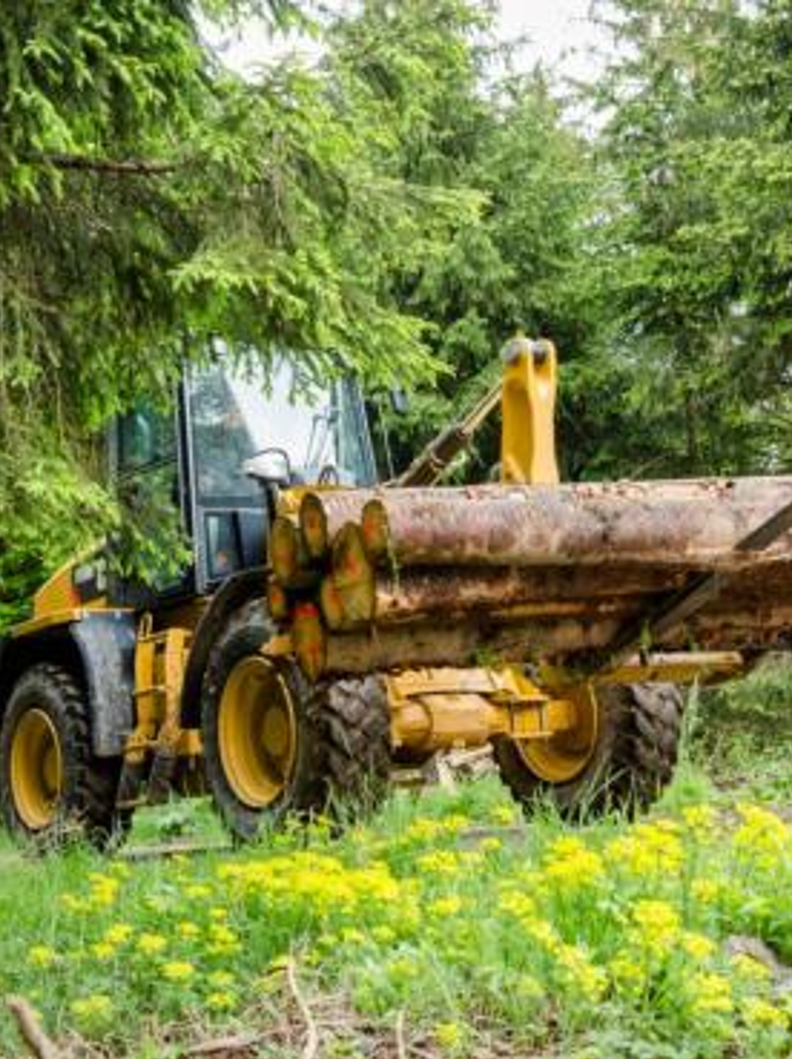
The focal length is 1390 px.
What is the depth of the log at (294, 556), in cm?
449.8
